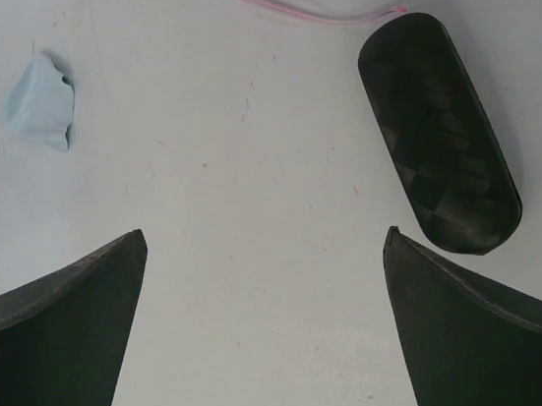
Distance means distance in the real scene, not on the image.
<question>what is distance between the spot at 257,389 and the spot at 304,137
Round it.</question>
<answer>Approx. 22 centimetres.</answer>
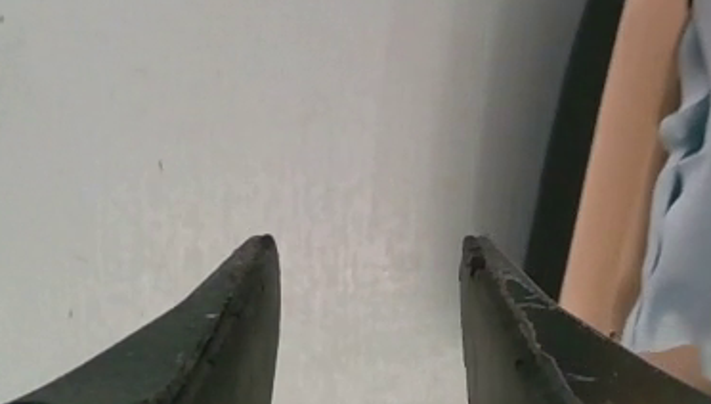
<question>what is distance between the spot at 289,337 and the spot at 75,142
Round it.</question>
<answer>Approx. 9 centimetres.</answer>
